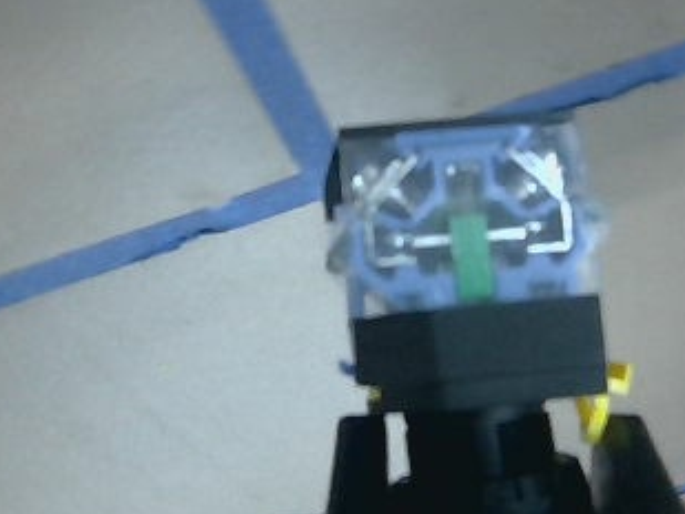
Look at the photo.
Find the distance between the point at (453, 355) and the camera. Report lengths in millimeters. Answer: 130 millimeters
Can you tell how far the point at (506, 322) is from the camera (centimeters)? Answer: 13.0 centimeters
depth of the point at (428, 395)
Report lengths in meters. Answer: 0.132 meters
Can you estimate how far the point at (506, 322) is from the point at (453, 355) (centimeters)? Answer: 0.8 centimeters
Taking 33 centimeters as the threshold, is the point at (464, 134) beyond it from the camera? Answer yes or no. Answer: no
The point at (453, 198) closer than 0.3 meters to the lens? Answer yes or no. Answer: yes
